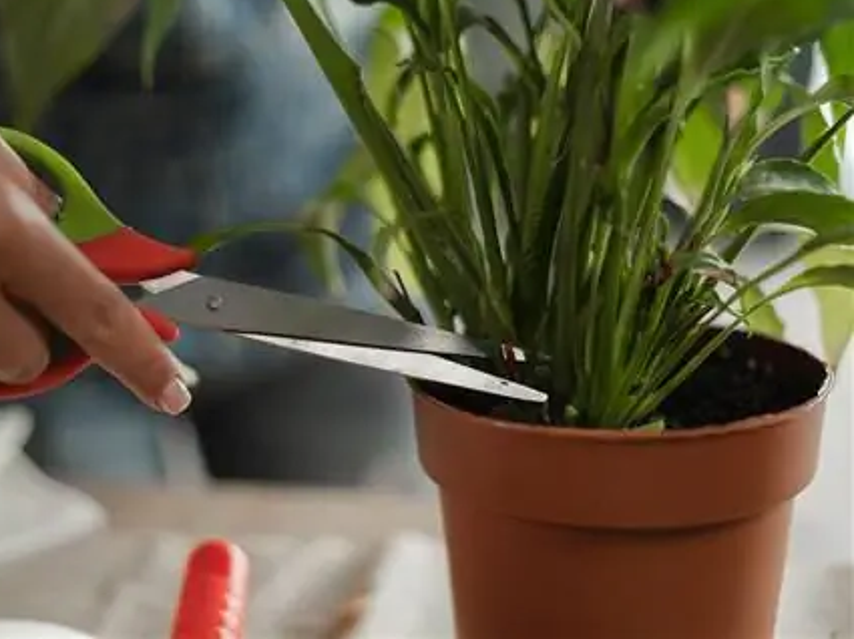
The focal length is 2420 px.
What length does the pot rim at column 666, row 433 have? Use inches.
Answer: I'd put the pot rim at column 666, row 433 at 5.1 in.
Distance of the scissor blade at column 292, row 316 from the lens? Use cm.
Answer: Looks like 76.8 cm.
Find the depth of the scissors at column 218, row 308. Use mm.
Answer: It's about 759 mm away.
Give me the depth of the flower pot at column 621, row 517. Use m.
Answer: About 0.784 m from the camera.
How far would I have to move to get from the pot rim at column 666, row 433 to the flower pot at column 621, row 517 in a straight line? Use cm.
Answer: Looks like 3.2 cm.
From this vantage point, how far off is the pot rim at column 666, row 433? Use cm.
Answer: 77.4 cm, roughly.
